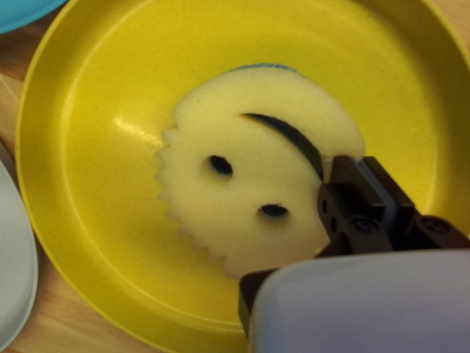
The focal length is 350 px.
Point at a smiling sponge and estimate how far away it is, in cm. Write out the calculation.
Pixel: (238, 177)
Opposite edges: (192, 235), (329, 94)
Apparent size = √((329 - 192)² + (235 - 94)²) = 197 px
True size ≈ 9.7 cm
Distance from the camera = focal length · true size / apparent size = 350 · 9.7 / 197 = 17.2 cm
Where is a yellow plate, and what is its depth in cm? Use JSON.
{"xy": [129, 52], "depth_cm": 19.0}
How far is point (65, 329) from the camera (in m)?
0.268
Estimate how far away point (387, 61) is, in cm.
18.0
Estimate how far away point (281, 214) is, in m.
0.176
